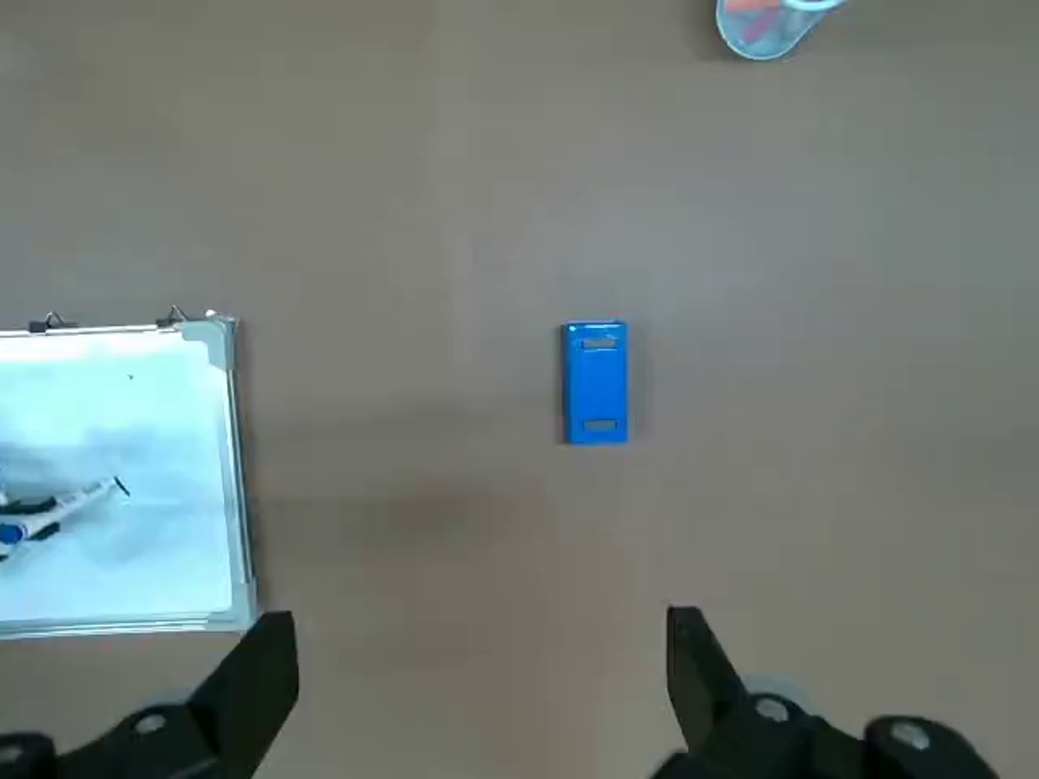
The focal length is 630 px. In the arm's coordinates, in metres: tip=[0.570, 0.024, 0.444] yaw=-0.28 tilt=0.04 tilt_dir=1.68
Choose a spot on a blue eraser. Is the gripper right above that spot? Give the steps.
Blue eraser: pixel (593, 344)
Where the gripper would land: (521, 413)
Gap right in the image ≈ 0.065 m
Gap up in the image ≈ 0.063 m
Image right, in the arm's axes = (cos(yaw), sin(yaw)) = (cos(-0.28), sin(-0.28)) = (0.961, -0.276)
Image up, in the arm's axes = (-sin(yaw), cos(yaw)) = (0.276, 0.961)
Move = gap right × image right + gap up × image up = 0.065 × (0.961, -0.276) + 0.063 × (0.276, 0.961) = (0.080, 0.043) m
Target = tip + move = (0.570, 0.024) + (0.080, 0.043) = (0.650, 0.067) m
Length of the move = √(0.080² + 0.043²) = 0.091 m
Lined up (within 0.02 m)? 0.091 ≥ 0.02, so no
